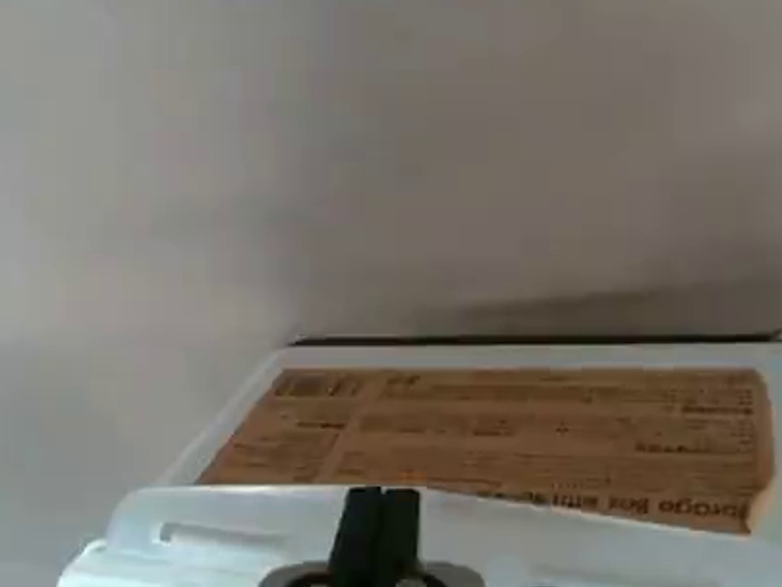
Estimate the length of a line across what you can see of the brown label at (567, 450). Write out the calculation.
Actual size ≈ 15.1 cm
Edges: (221, 450), (771, 450)
Size in pixels = 771 - 221 = 550 px
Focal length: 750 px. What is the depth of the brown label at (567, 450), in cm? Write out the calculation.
Distance from the camera = focal length · actual size / size in pixels = 750 · 15.1 / 550 = 20.6 cm
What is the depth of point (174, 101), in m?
0.247
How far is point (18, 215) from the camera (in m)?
0.300
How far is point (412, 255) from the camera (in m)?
0.250
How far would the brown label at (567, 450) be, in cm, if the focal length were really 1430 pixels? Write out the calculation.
Distance from the camera = focal length · actual size / size in pixels = 1430 · 15.1 / 550 = 39.3 cm
